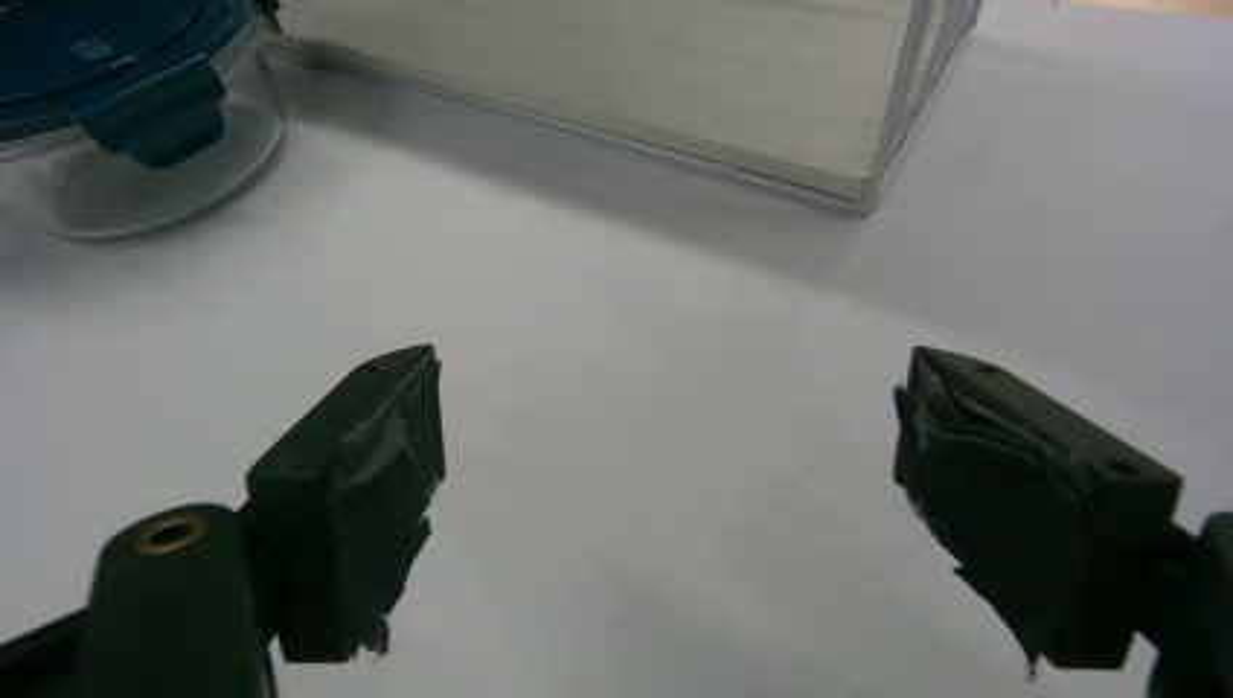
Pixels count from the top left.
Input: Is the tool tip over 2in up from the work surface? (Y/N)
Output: Y
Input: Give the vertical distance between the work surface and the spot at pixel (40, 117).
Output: Its height is 2.5in.
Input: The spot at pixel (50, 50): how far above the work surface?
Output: Its height is 2.7in.
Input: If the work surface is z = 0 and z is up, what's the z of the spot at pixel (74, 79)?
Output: Its height is 2.6in.
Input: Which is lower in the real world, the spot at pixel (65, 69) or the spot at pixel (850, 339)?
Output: It's the spot at pixel (850, 339).
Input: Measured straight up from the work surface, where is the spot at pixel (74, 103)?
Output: Its height is 2.5in.
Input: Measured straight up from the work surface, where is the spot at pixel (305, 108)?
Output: It's 0.0in up.
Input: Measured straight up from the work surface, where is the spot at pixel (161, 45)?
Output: It's 2.6in up.
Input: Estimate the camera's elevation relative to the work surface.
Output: It's 6.7in up.
